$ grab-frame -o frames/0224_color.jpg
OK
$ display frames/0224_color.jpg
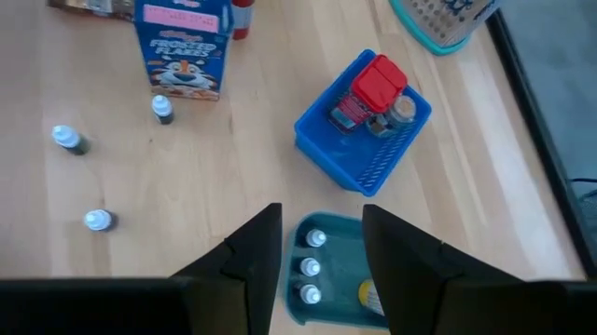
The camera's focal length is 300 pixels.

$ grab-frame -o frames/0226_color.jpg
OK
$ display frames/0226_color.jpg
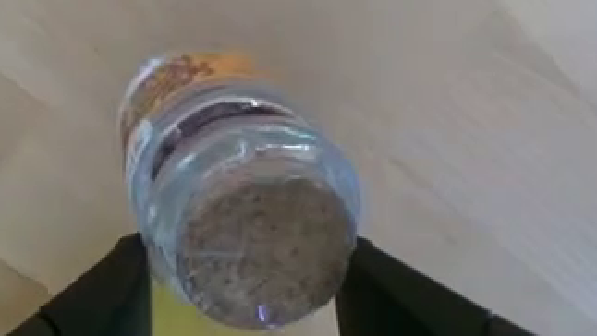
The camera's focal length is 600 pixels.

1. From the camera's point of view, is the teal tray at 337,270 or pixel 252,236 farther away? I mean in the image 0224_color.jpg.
The teal tray at 337,270 is the farther one.
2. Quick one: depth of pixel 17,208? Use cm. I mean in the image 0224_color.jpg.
27.9 centimeters.
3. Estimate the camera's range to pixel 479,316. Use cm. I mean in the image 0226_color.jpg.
Approximately 8.0 centimeters.
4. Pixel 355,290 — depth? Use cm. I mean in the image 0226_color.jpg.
Looks like 9.6 centimeters.
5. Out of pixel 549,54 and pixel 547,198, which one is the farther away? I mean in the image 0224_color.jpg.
The more distant is pixel 549,54.
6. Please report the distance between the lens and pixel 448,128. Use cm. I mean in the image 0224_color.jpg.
Around 45.2 centimeters.
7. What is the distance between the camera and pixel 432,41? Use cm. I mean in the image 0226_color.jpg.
It's roughly 17.2 centimeters from the lens.
